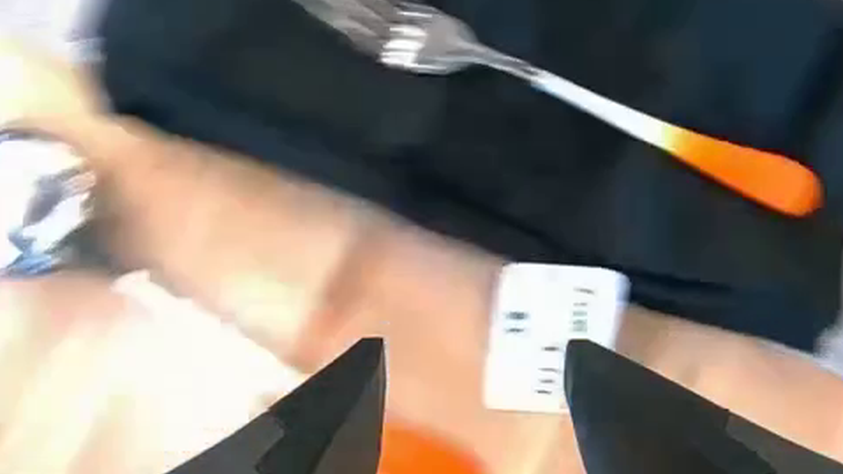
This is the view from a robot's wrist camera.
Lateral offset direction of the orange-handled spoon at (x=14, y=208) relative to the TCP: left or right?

Left, no doubt.

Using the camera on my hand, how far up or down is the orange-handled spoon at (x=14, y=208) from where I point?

The orange-handled spoon at (x=14, y=208) is 11 mm up.

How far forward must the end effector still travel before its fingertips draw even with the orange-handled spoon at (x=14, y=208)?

Something like 78 mm.

